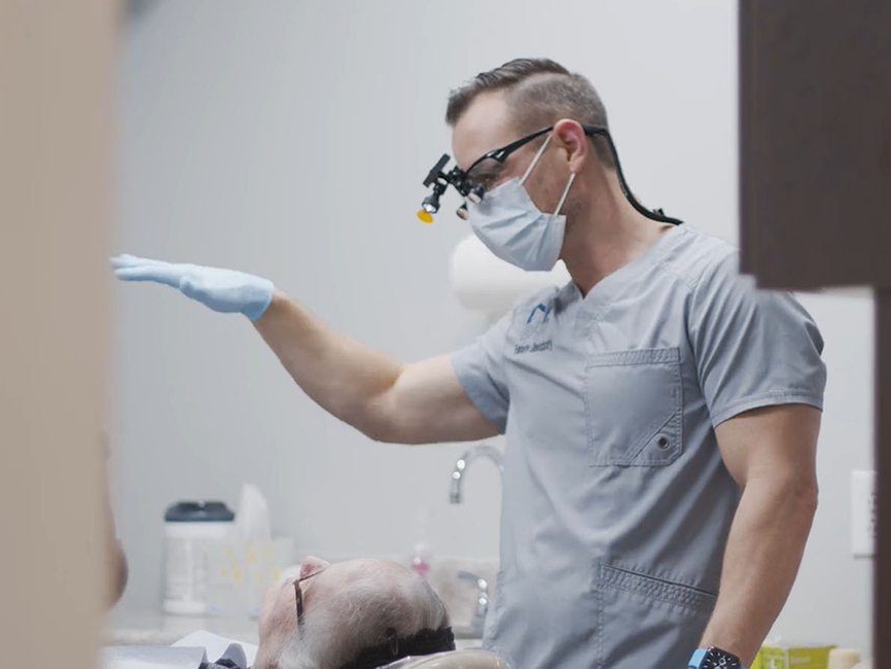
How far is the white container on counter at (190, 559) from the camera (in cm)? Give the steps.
Opposite edges: (196, 500), (194, 615)
True size ≈ 27.4 cm
Size in the image = √((196 - 194)² + (615 - 500)²) = 115 px
Focal length ≈ 1340 px
Distance = focal length × true size / size in the image = 1340 × 27.4 / 115 = 319.3 cm
